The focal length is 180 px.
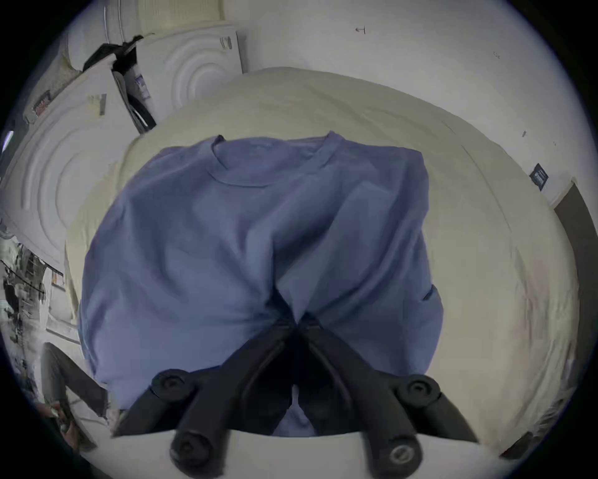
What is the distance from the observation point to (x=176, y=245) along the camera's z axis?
0.144 meters

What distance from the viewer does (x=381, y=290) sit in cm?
12.7

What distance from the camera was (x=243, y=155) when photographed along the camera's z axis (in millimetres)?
189

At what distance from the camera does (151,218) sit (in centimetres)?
15.0

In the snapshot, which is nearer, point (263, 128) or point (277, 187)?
point (277, 187)

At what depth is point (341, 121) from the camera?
238 millimetres

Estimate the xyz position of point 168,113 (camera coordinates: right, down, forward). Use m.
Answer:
(-0.498, -0.483, 0.428)

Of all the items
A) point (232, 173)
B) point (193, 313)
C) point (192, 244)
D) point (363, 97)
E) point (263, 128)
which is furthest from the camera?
point (363, 97)

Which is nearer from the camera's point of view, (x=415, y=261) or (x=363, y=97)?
(x=415, y=261)

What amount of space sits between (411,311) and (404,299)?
1.2 centimetres

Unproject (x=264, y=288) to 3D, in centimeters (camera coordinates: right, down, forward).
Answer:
(-2.6, 3.6, 12.7)

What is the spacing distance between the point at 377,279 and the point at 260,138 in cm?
21.0

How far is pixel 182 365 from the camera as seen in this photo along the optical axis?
108mm

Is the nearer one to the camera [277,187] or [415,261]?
[415,261]

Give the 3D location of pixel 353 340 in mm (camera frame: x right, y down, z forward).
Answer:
(41, 75, 114)

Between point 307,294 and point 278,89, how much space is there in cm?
49.2

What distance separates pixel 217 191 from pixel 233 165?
4.0 cm

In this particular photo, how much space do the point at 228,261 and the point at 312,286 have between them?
70mm

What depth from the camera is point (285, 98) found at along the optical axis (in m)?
0.306

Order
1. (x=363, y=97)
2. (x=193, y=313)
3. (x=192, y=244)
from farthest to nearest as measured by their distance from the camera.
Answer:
(x=363, y=97), (x=192, y=244), (x=193, y=313)

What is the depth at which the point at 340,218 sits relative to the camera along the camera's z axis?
151 millimetres

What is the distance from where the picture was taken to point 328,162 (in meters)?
0.178

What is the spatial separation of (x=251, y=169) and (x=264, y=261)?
0.108m
